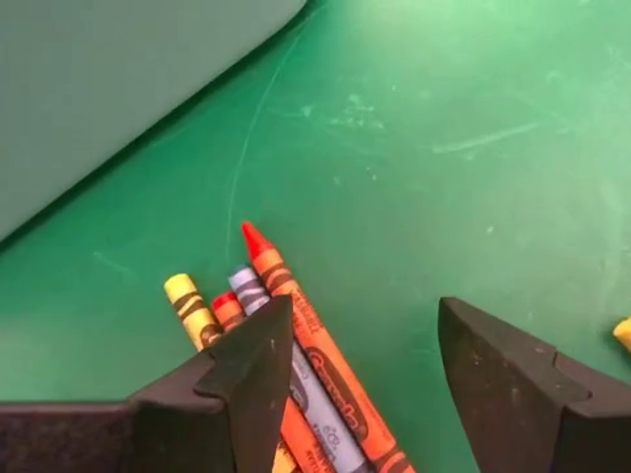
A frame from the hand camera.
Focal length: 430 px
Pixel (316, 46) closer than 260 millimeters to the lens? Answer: Yes
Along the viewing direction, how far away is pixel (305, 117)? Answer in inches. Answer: 5.6
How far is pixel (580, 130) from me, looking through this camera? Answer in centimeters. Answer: 12.0
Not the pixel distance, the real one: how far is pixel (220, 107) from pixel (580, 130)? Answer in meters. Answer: 0.115
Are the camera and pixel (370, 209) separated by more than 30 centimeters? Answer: No
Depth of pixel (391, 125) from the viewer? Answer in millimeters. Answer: 134
